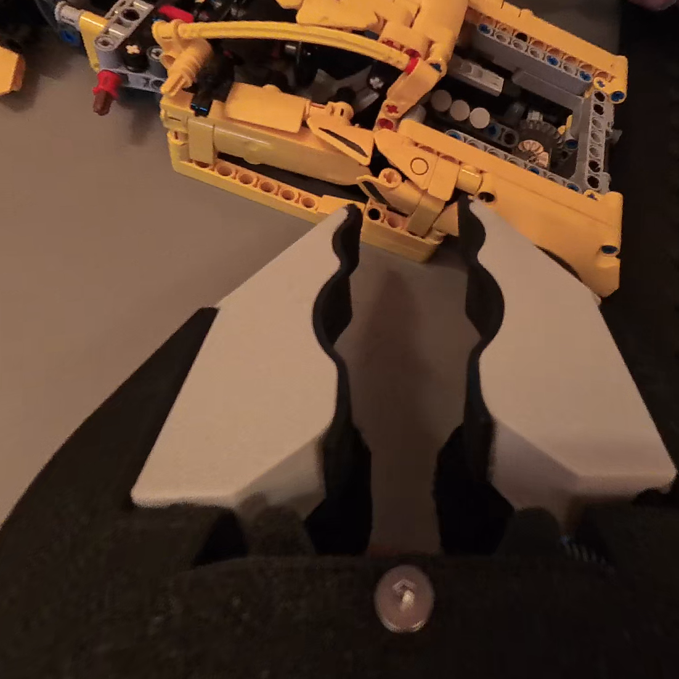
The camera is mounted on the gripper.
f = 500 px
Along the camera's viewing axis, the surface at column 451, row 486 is 17.1 cm out.
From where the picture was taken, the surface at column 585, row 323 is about 8.5 cm away.
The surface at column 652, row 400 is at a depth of 7.1 cm.
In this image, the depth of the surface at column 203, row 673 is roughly 5.3 cm.
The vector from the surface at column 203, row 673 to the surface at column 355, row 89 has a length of 15.9 cm.
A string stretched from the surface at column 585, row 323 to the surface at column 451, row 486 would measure 10.0 cm.
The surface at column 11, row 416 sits 15.9 cm from the camera.
